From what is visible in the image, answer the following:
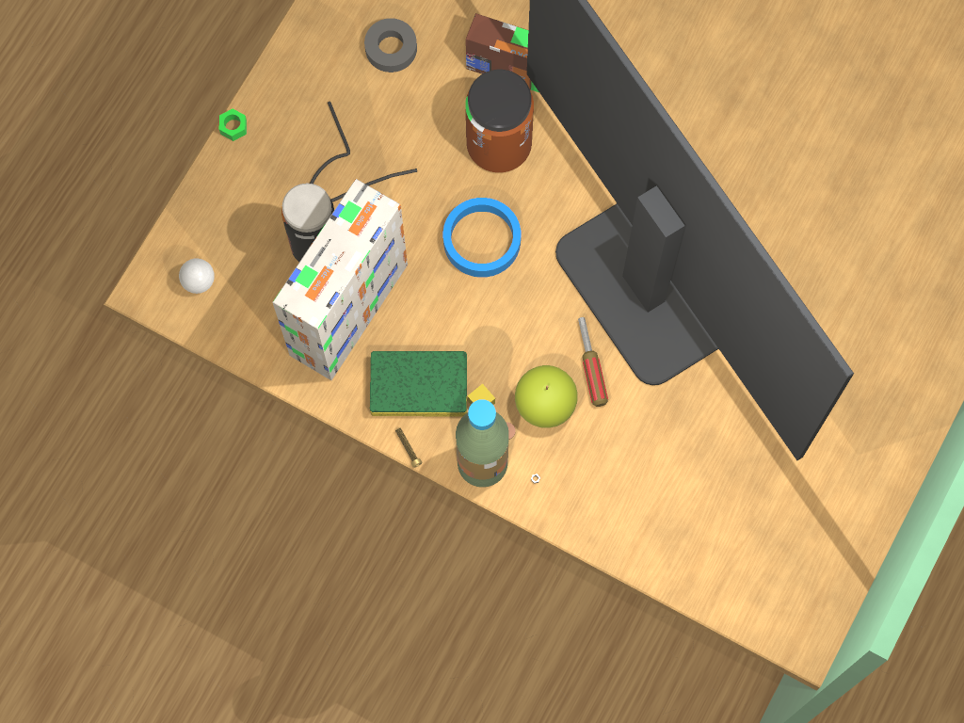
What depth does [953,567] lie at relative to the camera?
3.208 meters

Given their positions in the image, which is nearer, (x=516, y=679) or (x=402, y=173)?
(x=402, y=173)

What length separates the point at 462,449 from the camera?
235.1cm

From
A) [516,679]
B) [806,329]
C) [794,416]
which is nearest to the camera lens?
[806,329]

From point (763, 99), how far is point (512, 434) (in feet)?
1.752

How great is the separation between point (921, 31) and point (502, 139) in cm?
57.4

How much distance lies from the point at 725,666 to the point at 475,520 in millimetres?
439

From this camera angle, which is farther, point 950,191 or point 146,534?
point 146,534

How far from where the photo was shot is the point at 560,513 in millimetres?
2474

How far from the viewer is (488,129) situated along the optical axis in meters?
2.470

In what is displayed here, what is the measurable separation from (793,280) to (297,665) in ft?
3.473

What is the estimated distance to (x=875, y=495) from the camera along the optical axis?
97.59 inches

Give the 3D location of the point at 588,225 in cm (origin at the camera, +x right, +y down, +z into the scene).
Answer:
(13.1, -16.6, 256.4)

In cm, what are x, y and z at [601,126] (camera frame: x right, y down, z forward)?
(13.4, -26.5, 236.6)

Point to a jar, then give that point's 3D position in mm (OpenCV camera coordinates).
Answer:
(499,120), at (20, -282, 2459)

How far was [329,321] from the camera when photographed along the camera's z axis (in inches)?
92.35

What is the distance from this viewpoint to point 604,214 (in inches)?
101.10

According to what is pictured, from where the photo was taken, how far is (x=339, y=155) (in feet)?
8.518
